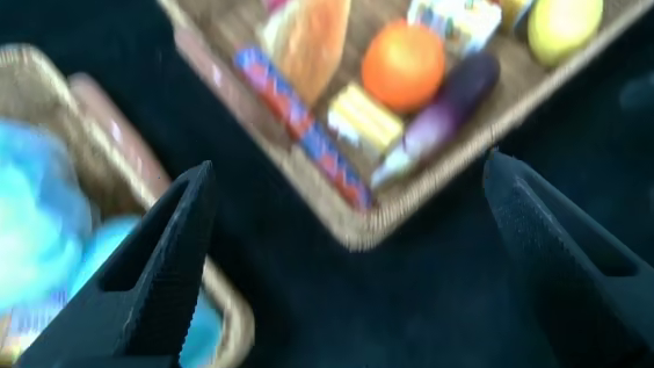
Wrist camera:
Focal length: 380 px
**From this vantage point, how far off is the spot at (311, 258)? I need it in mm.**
approximately 316 mm

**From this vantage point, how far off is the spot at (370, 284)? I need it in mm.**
approximately 309 mm

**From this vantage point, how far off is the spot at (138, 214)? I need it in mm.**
approximately 311 mm

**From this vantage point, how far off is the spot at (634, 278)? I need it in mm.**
approximately 75 mm

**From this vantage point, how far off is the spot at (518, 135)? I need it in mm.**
approximately 369 mm

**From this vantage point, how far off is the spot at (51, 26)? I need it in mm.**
approximately 387 mm

